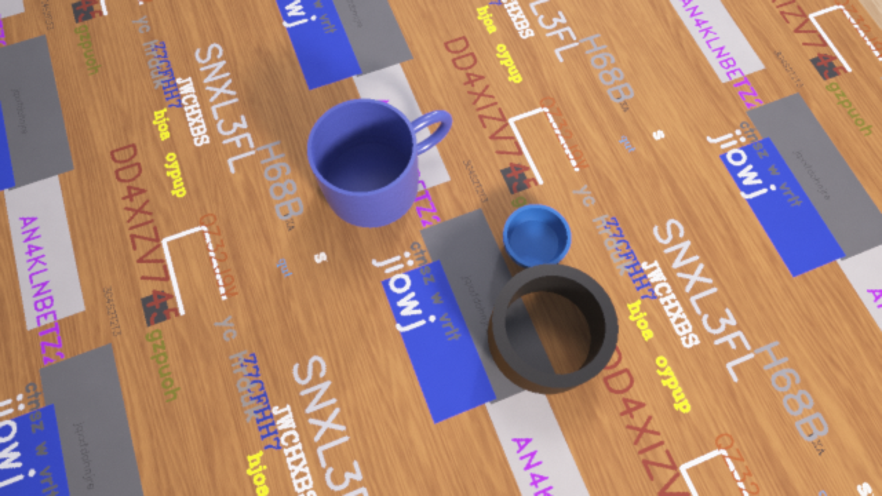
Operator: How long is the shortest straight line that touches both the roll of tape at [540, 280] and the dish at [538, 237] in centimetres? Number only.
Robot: 0.5
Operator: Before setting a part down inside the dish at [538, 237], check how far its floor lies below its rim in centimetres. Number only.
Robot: 1.8
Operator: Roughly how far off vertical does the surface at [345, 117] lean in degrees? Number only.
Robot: 0
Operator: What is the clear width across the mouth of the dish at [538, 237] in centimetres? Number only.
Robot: 5.1
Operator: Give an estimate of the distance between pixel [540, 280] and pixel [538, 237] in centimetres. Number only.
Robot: 5.9
